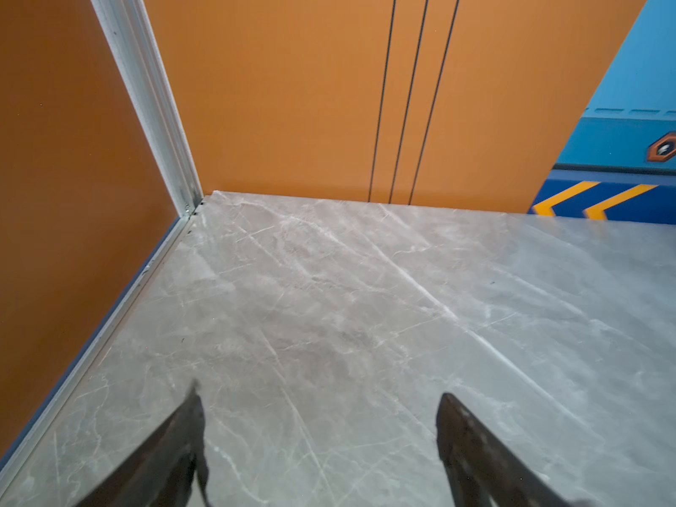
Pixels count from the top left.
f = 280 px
[request] What's the depth of the surface at <253, 92> in this frame (inches)? Number only.
[reply] 16.2
[request] How far away from the viewer does the surface at <531, 160> sit (inches)? Number only.
[reply] 17.9
[request] Camera distance of the surface at <416, 110> (inches)? Number only.
[reply] 16.6
[request] From the camera's viewpoint, is the surface at <588, 242> closer in than the surface at <181, 36>? True or false?
[reply] False.
[request] Roughly how far is the surface at <531, 160> from the surface at <181, 36> in the actual scene (inches)? Number only.
[reply] 21.2
[request] From where this photo was taken, how far away is the surface at <186, 353> (inches)? Number only.
[reply] 11.9
[request] How far is the surface at <253, 92> to the surface at <104, 244> (inches)? Number only.
[reply] 11.0
